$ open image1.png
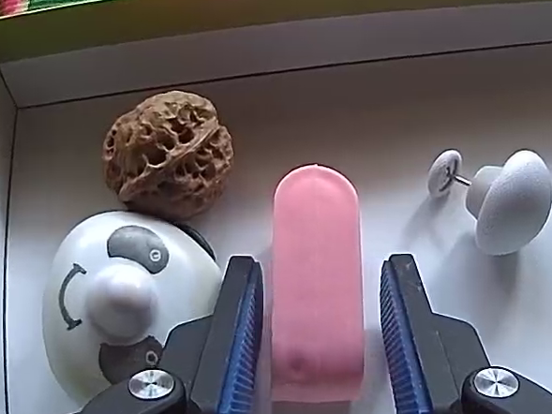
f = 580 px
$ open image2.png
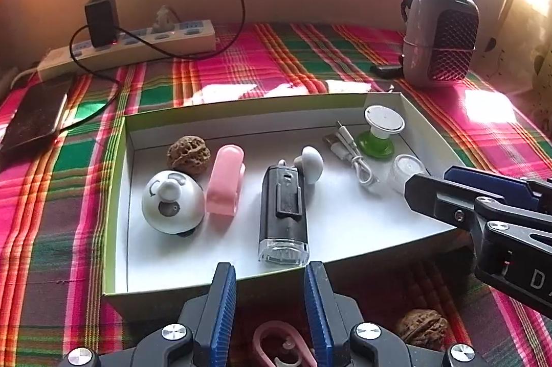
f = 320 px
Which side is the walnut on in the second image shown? right
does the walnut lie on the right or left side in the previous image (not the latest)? left
